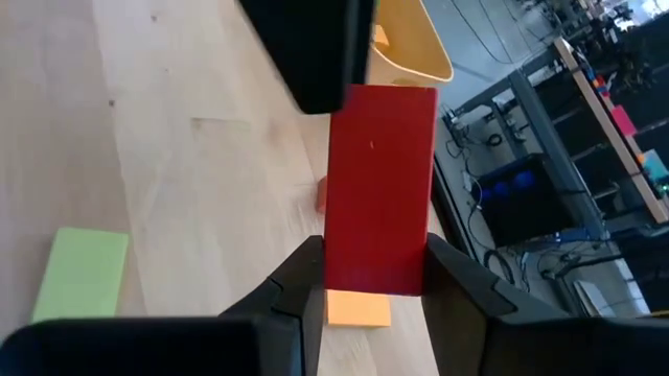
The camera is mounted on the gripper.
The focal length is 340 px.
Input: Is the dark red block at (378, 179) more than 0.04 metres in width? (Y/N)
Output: N
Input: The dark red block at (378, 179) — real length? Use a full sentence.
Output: At full length, the dark red block at (378, 179) measures close to 0.060 metres.
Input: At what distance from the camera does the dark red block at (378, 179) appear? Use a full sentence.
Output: Relative to the camera, the dark red block at (378, 179) sits at a depth of 0.098 metres.
